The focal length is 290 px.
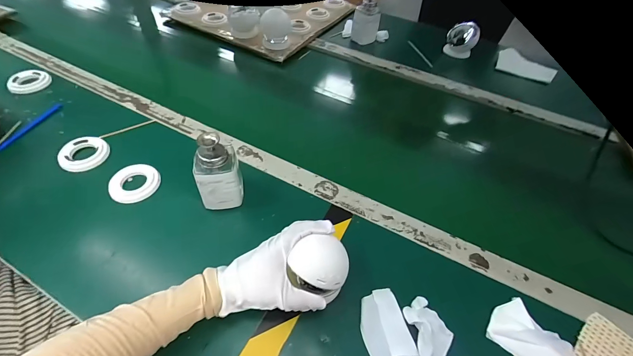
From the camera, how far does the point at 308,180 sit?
0.50 metres

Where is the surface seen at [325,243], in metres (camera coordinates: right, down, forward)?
(0.011, 0.078, 0.350)

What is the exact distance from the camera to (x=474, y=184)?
1118 millimetres

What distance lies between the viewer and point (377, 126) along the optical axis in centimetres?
147.6

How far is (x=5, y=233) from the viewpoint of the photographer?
1.766ft

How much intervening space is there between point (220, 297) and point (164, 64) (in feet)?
4.13

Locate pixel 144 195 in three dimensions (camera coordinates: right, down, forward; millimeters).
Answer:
(-269, 28, 456)

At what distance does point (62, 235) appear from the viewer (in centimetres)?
60.2

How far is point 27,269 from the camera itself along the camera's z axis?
559 mm

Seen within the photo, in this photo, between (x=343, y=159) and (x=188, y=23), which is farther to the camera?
(x=343, y=159)

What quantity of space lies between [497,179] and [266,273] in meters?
0.91

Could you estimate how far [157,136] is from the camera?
669 mm

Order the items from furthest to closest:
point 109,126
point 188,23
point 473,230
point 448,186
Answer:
point 448,186 → point 473,230 → point 188,23 → point 109,126

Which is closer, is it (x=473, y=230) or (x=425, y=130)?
(x=473, y=230)

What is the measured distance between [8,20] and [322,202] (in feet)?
3.37

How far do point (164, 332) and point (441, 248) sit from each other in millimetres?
368

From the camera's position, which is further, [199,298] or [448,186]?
[448,186]

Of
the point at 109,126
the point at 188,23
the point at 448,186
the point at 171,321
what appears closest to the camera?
the point at 171,321

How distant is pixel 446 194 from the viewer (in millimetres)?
1308

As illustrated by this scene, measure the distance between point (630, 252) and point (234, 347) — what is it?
0.62 meters

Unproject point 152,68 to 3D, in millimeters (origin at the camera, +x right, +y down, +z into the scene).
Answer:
(-718, -480, 1277)

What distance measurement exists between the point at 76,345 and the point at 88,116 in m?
0.49

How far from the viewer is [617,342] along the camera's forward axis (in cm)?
36.6
